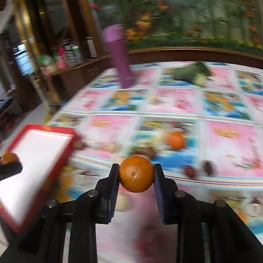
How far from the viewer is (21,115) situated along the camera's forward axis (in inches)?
114.15

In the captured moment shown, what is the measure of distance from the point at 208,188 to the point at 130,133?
0.603 ft

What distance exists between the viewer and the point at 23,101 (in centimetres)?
282.3

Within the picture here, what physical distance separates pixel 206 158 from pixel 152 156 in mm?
92

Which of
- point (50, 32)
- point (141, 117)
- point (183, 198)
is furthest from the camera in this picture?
point (50, 32)

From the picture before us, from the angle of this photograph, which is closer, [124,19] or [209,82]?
[209,82]

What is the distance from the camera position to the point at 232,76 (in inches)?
14.18

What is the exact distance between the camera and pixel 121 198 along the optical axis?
0.167m

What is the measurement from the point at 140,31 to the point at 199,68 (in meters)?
1.030

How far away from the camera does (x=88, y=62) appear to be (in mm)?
1356

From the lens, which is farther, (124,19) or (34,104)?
(34,104)

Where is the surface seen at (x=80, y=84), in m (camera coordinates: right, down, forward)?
(-0.619, -0.570, 1.502)

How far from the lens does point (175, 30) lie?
957 millimetres

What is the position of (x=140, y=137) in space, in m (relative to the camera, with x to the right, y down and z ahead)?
(0.018, 0.013, 0.269)

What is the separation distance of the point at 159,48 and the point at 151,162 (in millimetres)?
1180

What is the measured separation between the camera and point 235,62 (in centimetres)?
81.4

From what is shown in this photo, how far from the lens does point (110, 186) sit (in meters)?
0.086

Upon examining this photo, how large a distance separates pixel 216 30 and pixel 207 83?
100.0cm

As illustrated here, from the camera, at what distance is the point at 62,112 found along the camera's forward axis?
0.424 metres

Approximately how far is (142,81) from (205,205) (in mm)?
471

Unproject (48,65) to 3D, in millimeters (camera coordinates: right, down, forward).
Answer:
(-1178, -949, 1518)

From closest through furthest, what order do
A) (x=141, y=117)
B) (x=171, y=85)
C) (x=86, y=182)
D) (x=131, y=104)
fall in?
(x=86, y=182) < (x=141, y=117) < (x=131, y=104) < (x=171, y=85)
